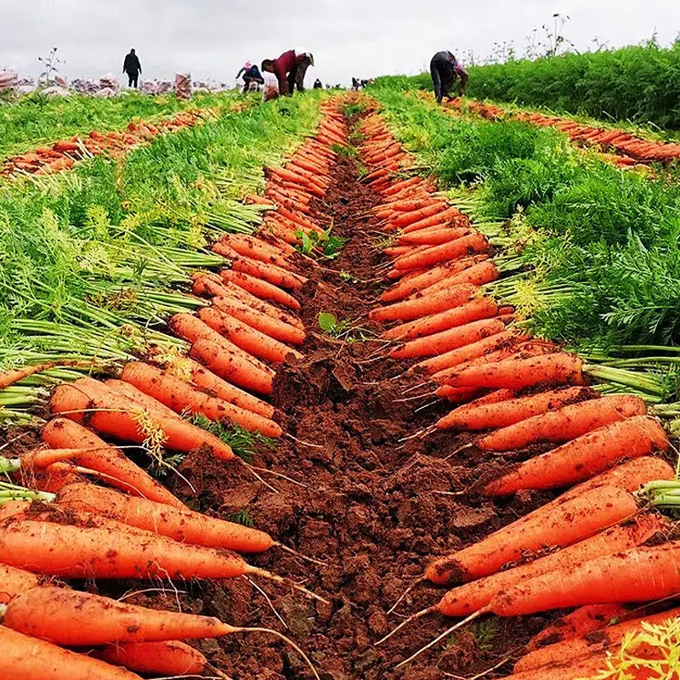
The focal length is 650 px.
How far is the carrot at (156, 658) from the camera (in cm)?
190.0
